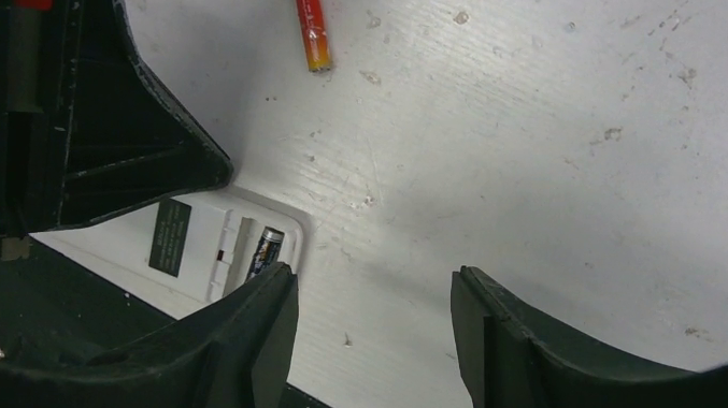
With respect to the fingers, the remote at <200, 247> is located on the left.
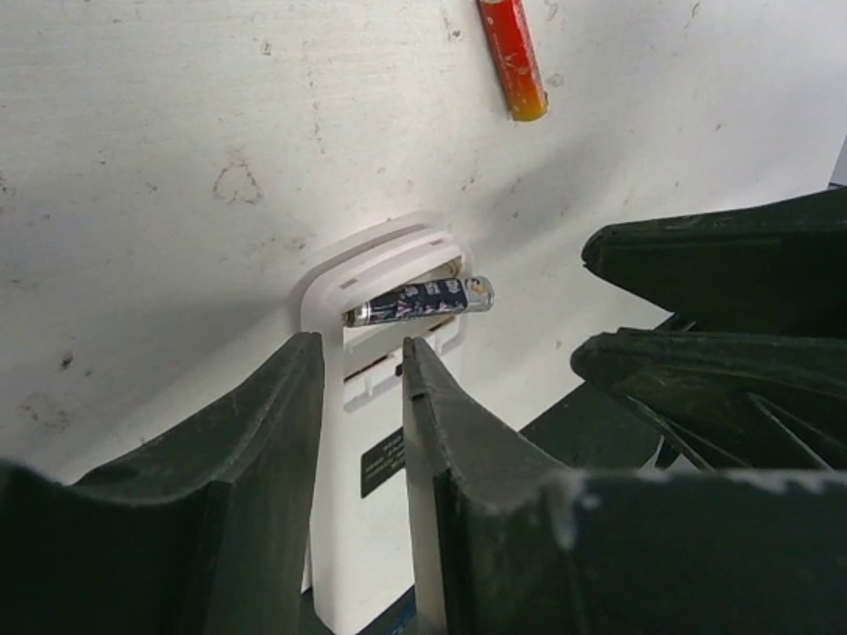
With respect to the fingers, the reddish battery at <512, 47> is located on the right.
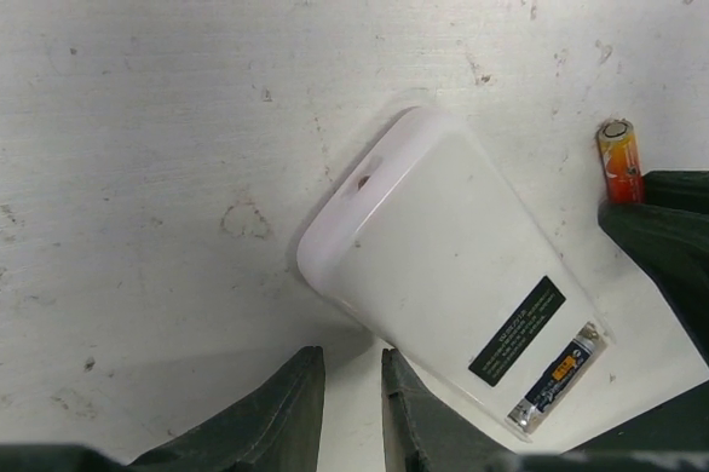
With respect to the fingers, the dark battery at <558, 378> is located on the right.
